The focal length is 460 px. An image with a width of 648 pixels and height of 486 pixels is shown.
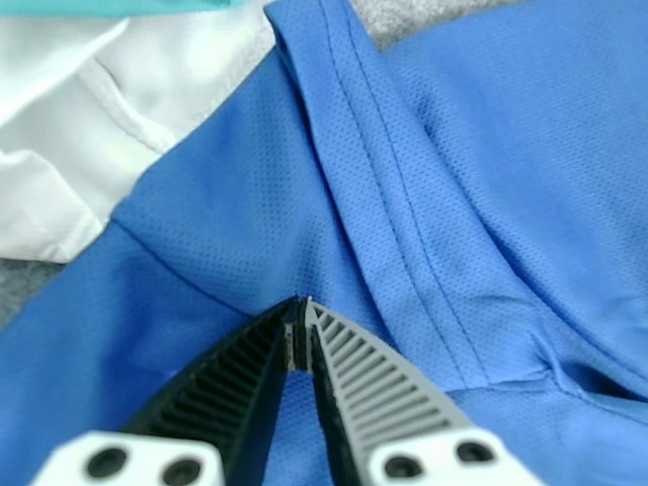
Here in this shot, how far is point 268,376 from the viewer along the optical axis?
4.01 inches

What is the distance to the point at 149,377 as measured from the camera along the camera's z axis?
0.121 m

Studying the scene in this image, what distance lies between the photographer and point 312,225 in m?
0.119

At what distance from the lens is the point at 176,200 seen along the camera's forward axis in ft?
0.365

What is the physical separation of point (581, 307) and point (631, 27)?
7.8 cm

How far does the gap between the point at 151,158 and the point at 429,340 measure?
87mm

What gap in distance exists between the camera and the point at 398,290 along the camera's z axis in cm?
12.2

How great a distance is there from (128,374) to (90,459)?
0.050m

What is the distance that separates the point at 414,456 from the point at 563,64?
0.108 m

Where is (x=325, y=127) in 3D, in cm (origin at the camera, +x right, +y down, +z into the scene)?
(0.3, -2.8, 11.4)

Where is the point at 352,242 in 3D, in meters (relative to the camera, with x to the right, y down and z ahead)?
(0.010, 0.001, 0.120)

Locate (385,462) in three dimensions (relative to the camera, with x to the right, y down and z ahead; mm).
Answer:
(11, 35, 72)

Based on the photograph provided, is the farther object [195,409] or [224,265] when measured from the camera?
[224,265]

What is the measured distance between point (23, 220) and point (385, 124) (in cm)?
9.2

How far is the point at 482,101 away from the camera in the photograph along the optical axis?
0.124m

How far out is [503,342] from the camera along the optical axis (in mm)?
124

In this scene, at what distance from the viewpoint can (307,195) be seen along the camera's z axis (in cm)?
11.7

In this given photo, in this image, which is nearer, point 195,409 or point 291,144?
point 195,409

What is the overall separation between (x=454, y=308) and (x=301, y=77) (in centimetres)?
7.1

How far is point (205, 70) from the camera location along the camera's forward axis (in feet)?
0.380

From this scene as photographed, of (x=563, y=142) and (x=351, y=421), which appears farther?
(x=563, y=142)
